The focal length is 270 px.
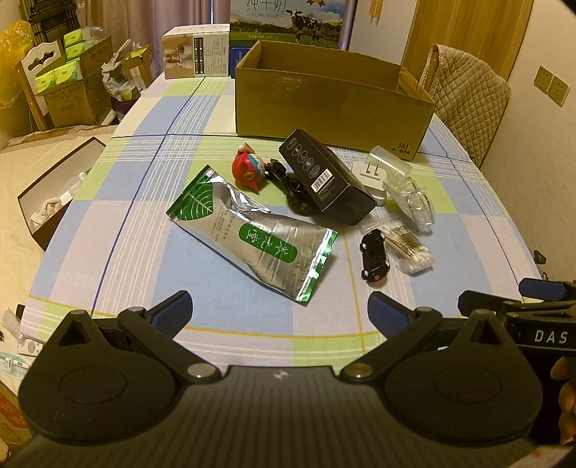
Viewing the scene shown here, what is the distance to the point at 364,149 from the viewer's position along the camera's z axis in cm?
42.9

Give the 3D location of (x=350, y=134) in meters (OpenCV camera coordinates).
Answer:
(0.112, -0.153, 0.407)

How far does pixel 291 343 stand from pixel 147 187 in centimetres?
30.5

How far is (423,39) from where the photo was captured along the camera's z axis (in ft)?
2.04

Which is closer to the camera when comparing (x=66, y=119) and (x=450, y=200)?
(x=450, y=200)

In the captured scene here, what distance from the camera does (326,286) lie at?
0.30 meters

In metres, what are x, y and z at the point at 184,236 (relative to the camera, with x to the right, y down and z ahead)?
(-0.123, 0.009, 0.326)

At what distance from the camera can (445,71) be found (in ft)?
2.14

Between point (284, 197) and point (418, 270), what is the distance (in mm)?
205

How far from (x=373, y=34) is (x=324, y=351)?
121.5 centimetres

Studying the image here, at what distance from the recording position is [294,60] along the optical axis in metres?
0.49

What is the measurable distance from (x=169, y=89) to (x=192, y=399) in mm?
699

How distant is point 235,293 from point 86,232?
9.41 inches

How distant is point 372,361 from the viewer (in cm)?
6.3

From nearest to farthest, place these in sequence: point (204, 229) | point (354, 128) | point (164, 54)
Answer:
point (204, 229) → point (354, 128) → point (164, 54)

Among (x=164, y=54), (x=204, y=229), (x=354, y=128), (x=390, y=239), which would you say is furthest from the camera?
(x=164, y=54)

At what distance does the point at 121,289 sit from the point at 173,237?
3.73 inches

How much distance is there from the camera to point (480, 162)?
89.5cm

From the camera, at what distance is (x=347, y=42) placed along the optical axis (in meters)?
1.21

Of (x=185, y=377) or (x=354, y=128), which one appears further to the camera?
(x=354, y=128)

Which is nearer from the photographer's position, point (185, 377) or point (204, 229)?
point (185, 377)

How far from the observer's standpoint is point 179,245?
0.32 metres

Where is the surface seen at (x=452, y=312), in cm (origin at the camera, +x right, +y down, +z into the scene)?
(22.4, 10.9, 28.8)
